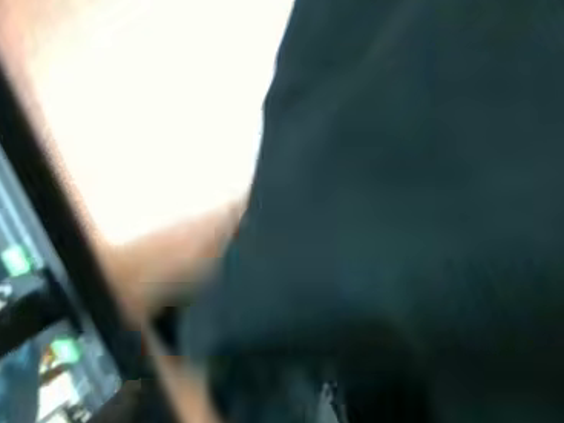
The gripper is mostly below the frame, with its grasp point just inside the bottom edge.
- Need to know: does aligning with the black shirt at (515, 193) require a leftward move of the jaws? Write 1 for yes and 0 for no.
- 0
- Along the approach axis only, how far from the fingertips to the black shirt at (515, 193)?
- For the fingertips to be even with the black shirt at (515, 193), the arm must advance 3.3 cm.
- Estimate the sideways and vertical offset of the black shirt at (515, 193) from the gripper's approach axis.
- The sideways and vertical offset from the gripper's axis to the black shirt at (515, 193) is 6.2 cm to the right and 3.4 cm up.
